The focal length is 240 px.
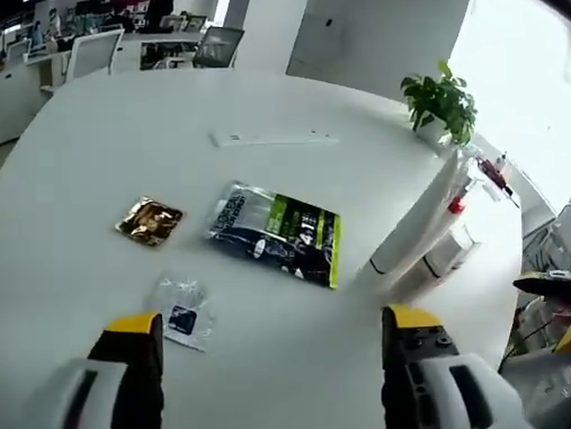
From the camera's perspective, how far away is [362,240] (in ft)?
1.020

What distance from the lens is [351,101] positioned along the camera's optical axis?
0.899 m

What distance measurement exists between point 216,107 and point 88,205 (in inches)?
14.79

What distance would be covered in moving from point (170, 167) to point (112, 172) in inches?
3.59

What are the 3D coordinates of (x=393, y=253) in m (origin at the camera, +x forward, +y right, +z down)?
(0.219, 0.108, 0.040)

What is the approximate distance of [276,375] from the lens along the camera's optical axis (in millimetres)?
167

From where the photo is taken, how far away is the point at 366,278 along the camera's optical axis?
0.830 ft

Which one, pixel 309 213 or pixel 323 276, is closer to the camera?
pixel 323 276

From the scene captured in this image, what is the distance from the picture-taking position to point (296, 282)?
240 millimetres

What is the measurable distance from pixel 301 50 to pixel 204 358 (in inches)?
152.14

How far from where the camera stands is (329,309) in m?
0.227

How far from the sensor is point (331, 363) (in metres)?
0.185

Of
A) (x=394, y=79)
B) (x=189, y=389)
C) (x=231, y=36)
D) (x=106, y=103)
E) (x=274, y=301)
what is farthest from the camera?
(x=394, y=79)

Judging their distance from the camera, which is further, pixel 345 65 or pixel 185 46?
pixel 345 65

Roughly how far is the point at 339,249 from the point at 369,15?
3.139m

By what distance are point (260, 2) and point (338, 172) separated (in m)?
2.590

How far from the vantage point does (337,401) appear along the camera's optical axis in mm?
158

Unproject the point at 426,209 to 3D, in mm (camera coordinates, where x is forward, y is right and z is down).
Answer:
(177, 120, -3)

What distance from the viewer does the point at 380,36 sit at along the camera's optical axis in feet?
6.689

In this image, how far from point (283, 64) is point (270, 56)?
21.2cm

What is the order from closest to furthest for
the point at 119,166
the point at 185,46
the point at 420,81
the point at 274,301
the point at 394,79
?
1. the point at 274,301
2. the point at 119,166
3. the point at 420,81
4. the point at 185,46
5. the point at 394,79

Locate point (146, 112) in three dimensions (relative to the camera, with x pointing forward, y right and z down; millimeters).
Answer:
(414, -297, -218)

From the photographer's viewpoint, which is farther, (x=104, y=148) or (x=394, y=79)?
(x=394, y=79)
